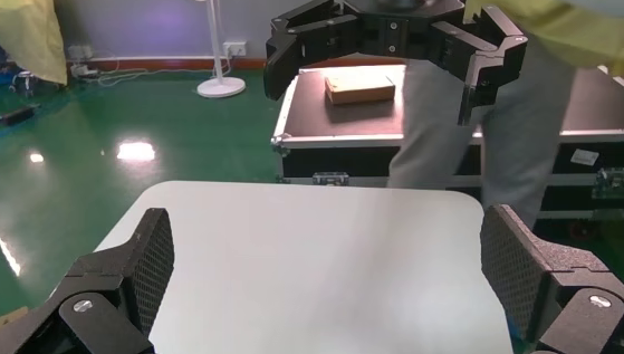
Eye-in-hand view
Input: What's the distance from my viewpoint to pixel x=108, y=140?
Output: 2741 mm
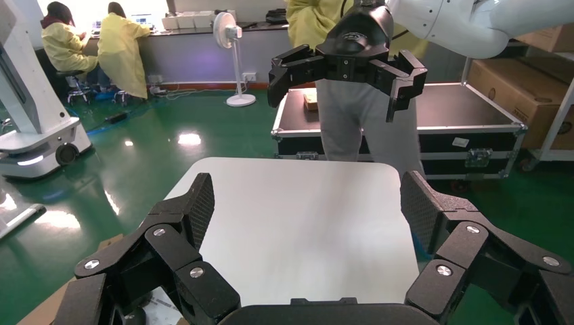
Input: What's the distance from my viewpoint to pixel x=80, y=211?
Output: 1859 mm
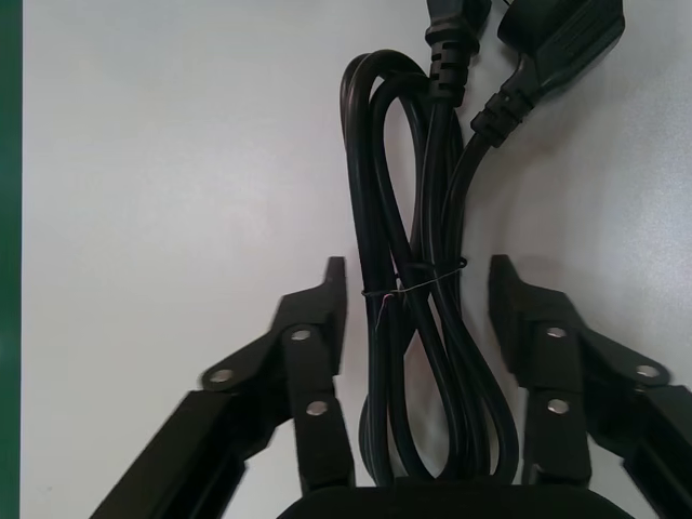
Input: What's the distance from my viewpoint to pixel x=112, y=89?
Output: 251 mm
